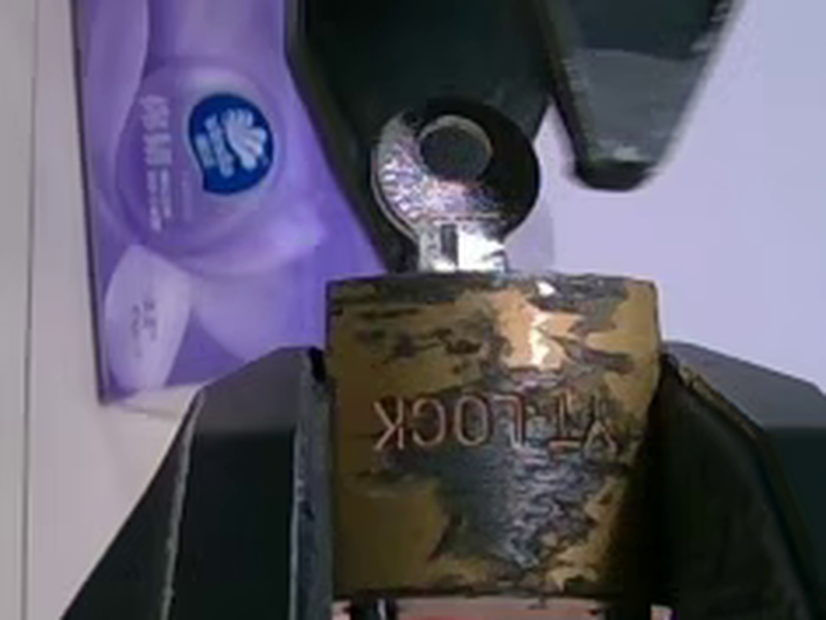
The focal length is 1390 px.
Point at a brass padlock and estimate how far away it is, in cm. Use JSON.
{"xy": [488, 390], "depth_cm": 9.2}
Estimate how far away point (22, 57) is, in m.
0.36
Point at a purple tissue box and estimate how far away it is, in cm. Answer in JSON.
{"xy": [225, 229], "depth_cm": 36.6}
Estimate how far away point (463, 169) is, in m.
0.11
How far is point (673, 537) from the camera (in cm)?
9.2
